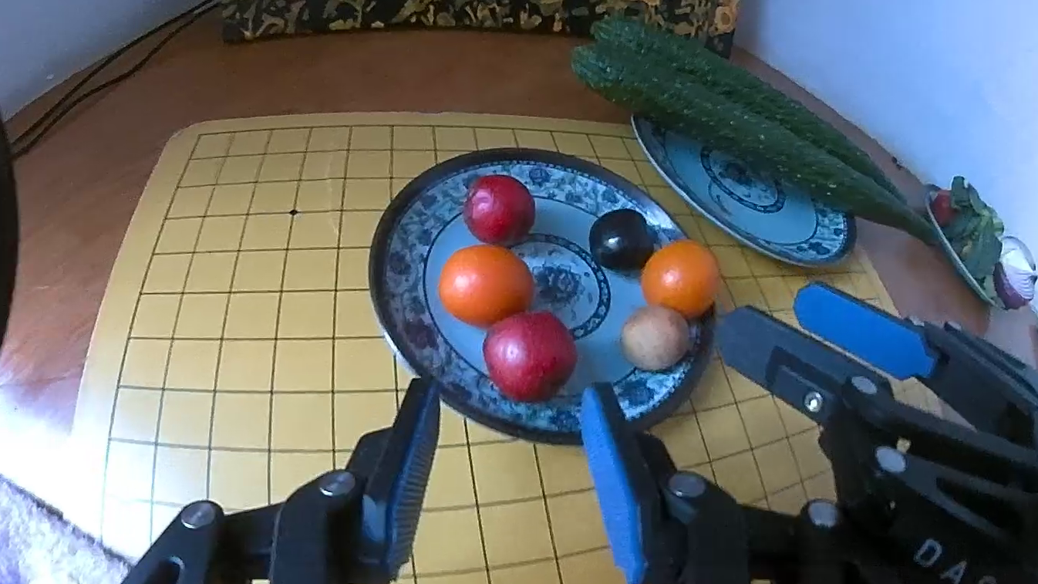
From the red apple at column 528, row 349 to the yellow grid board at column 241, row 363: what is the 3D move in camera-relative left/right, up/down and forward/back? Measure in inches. 4.2 in left, 0.4 in down and 0.3 in forward.
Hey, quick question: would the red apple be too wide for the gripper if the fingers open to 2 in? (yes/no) No.
